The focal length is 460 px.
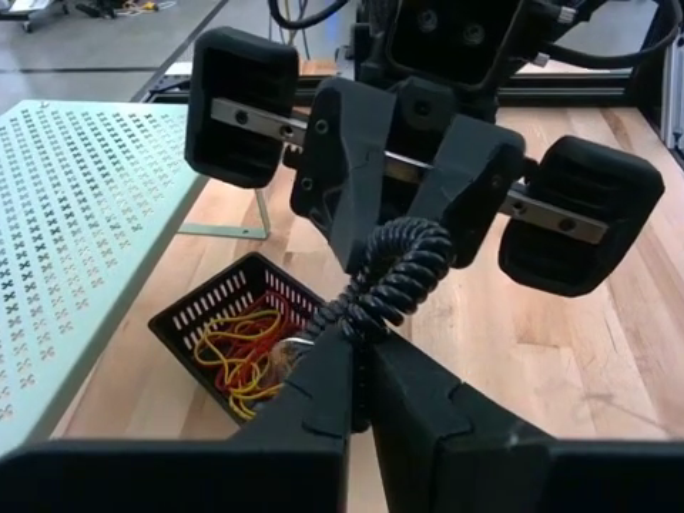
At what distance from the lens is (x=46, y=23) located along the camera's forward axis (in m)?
3.910

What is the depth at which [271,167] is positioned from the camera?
211 millimetres

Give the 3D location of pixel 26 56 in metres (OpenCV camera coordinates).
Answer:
(-2.426, -1.540, 3.399)

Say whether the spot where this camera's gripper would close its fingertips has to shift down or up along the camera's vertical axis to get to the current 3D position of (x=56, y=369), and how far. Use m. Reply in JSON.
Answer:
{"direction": "down", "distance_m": 0.035}

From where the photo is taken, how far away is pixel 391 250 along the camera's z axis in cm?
11.5

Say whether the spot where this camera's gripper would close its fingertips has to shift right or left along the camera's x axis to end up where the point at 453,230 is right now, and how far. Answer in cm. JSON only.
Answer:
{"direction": "right", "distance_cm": 3.9}

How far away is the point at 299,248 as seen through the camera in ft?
1.627

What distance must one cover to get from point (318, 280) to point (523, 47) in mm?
313

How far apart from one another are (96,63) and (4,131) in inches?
137.27

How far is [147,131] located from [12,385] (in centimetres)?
23.5

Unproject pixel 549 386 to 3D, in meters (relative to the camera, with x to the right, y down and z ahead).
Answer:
(0.163, 0.103, 0.370)

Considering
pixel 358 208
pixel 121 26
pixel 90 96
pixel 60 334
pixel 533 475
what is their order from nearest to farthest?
pixel 533 475 → pixel 358 208 → pixel 60 334 → pixel 90 96 → pixel 121 26

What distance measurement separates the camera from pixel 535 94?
700mm

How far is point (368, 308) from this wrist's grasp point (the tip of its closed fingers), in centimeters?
1.4

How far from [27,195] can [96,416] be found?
0.594 ft

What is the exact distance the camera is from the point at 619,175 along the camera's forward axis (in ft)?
0.571

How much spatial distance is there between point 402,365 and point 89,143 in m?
0.375

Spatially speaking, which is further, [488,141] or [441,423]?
[488,141]

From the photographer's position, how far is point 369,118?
0.551 feet

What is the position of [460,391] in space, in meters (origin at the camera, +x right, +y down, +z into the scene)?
(0.019, 0.021, 0.073)

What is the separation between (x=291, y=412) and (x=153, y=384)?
0.363 m

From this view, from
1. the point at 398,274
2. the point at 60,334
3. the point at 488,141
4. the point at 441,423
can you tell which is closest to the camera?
the point at 441,423

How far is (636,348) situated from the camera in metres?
0.392

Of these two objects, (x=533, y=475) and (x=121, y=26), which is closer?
(x=533, y=475)

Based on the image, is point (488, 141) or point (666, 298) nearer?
point (488, 141)

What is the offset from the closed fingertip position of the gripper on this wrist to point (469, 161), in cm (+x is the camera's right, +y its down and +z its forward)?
(4.0, -5.3, 5.4)

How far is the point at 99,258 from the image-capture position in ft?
0.886
